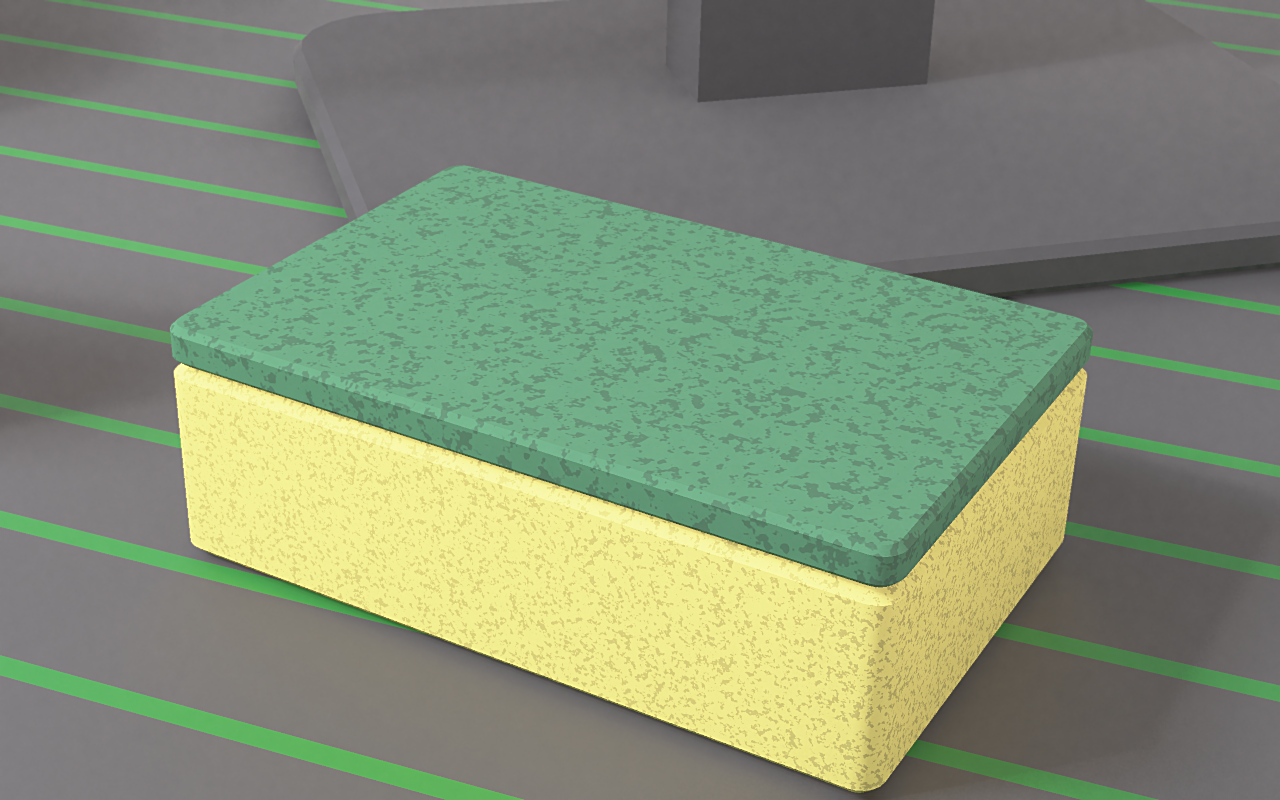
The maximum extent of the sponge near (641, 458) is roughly 128 millimeters.
